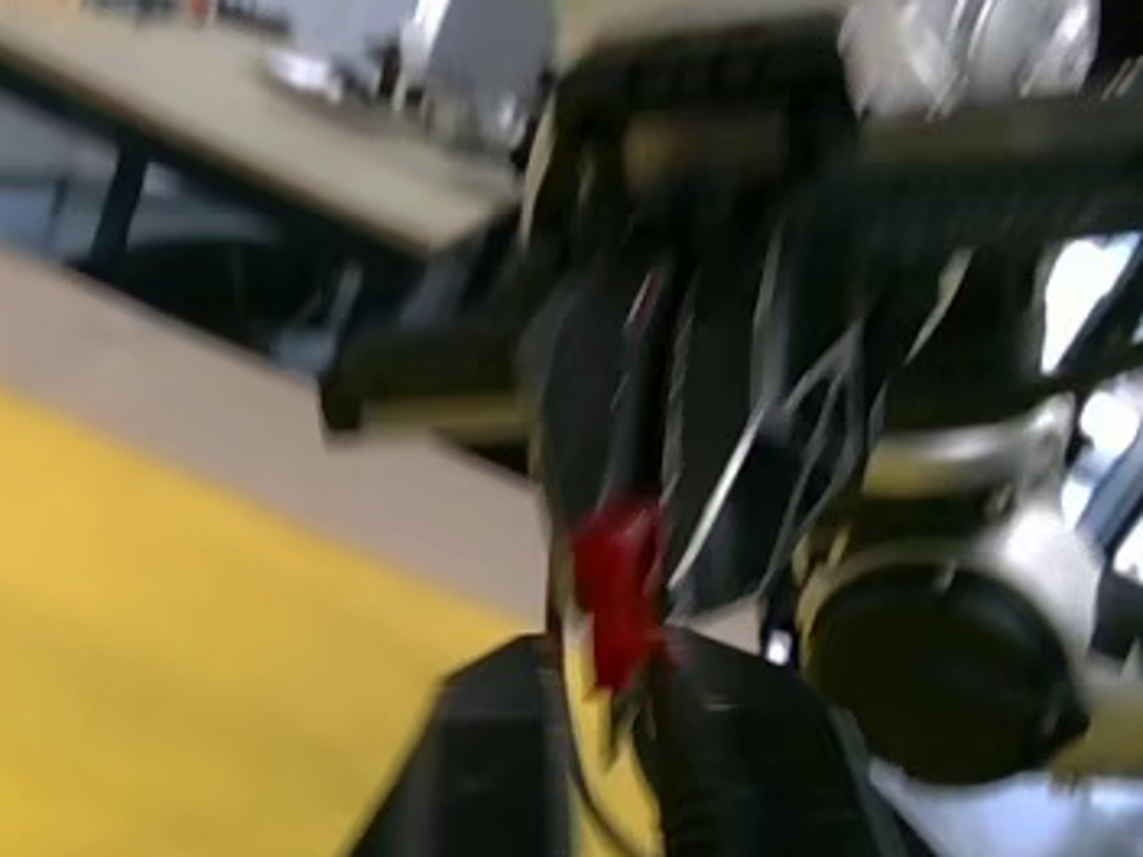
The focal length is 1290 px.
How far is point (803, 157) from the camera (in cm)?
15.5
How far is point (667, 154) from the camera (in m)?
0.164
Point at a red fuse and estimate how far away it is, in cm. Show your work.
Location: (618, 546)
Edge pixels: (618, 501), (618, 689)
Apparent size = 689 - 501 = 188 px
True size ≈ 1.4 cm
Depth = focal length × true size / apparent size = 1290 × 1.4 / 188 = 9.6 cm
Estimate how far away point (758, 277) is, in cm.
14.8
